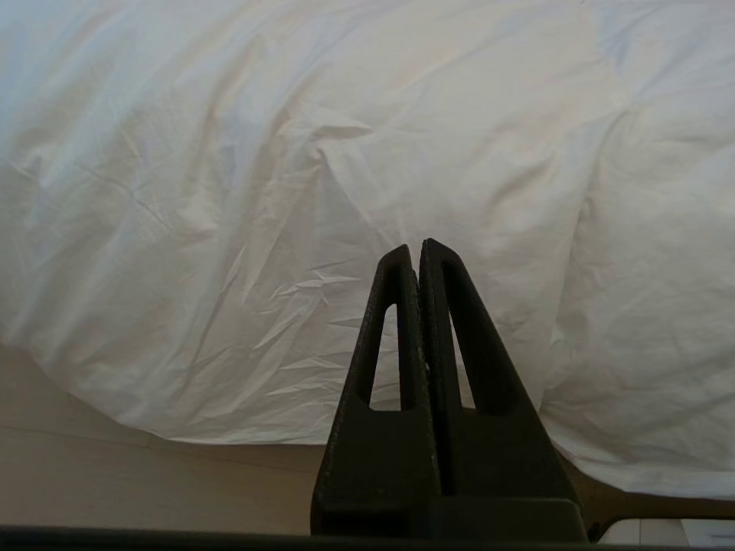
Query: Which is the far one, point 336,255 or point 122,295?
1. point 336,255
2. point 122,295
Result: 2
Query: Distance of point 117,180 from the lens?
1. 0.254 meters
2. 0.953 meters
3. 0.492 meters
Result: 3
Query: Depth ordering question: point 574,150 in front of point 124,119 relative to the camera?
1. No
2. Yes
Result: 2
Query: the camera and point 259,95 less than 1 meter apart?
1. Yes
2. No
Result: 1
